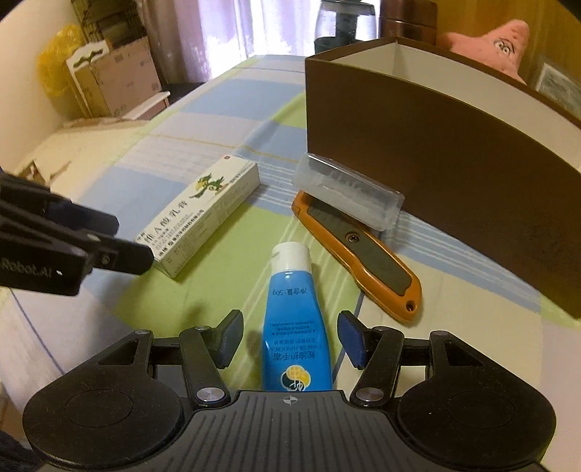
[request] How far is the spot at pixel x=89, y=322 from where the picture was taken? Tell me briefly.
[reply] It's roughly 182 millimetres from the lens.
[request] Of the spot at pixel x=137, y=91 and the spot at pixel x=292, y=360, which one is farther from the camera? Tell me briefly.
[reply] The spot at pixel x=137, y=91.
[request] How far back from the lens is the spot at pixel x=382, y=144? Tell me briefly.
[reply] 196 millimetres, roughly.
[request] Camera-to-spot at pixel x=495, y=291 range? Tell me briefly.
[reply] I'd estimate 178 millimetres.
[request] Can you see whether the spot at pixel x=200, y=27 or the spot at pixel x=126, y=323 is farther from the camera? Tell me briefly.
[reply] It would be the spot at pixel x=200, y=27.
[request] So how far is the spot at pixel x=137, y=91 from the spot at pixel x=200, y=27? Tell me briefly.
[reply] Just about 581 millimetres.
